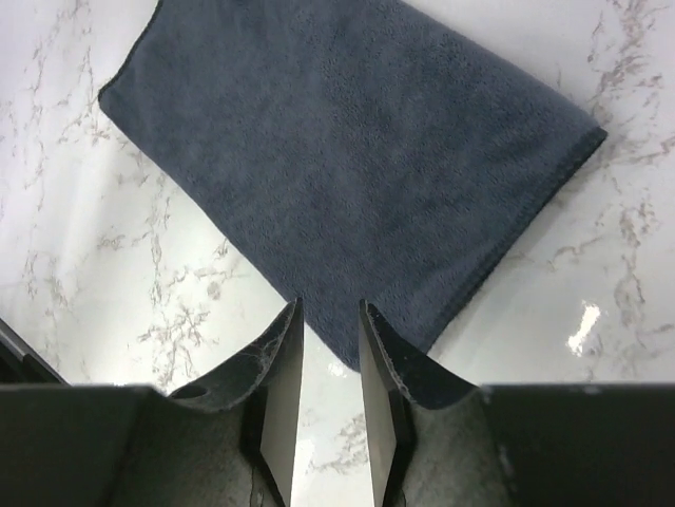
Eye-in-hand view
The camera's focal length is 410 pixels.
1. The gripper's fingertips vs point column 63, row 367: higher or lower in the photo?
higher
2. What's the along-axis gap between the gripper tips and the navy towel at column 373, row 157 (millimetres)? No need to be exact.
107
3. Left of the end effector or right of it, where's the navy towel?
right
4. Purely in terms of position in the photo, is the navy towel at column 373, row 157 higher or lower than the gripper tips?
higher
